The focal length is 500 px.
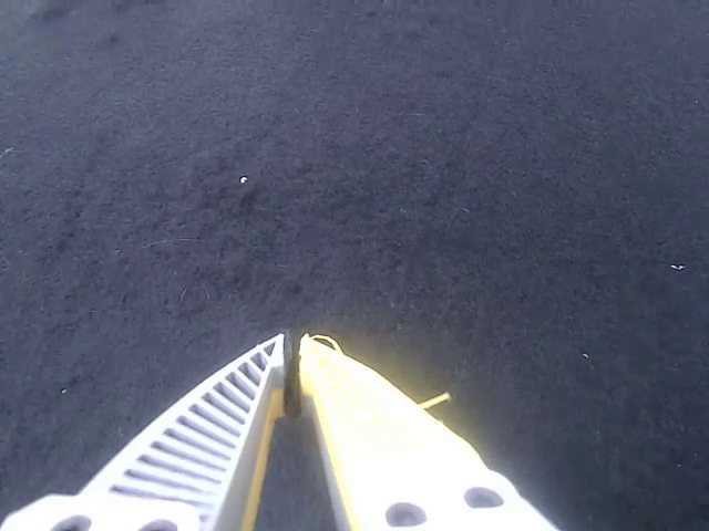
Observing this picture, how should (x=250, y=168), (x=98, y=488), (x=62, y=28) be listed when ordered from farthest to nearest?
1. (x=62, y=28)
2. (x=250, y=168)
3. (x=98, y=488)

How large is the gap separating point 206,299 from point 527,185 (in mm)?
153

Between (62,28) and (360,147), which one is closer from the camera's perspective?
(360,147)

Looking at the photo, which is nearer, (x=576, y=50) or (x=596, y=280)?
(x=596, y=280)

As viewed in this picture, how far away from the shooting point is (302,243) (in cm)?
22.3

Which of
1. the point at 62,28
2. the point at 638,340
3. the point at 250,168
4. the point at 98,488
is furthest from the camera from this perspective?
the point at 62,28

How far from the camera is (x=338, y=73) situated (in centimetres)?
28.5

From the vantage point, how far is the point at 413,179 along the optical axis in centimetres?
24.1

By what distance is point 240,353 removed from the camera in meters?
0.197

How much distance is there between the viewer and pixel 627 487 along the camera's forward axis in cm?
16.4

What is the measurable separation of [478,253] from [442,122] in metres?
0.080

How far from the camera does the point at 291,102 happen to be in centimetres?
27.5

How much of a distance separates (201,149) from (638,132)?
0.218 m

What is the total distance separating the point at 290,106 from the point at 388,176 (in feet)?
0.236

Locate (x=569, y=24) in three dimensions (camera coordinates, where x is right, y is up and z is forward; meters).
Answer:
(0.133, 0.136, 0.294)

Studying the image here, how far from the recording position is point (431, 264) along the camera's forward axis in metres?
0.216

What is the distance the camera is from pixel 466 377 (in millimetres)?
188

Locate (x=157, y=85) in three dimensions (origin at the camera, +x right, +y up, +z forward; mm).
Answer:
(-109, 103, 301)

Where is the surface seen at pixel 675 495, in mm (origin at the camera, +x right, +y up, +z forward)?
(108, -76, 161)

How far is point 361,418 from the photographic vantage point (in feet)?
0.321

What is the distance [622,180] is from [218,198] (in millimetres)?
187

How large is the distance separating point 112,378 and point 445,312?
0.439 ft

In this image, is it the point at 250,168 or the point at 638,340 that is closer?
the point at 638,340
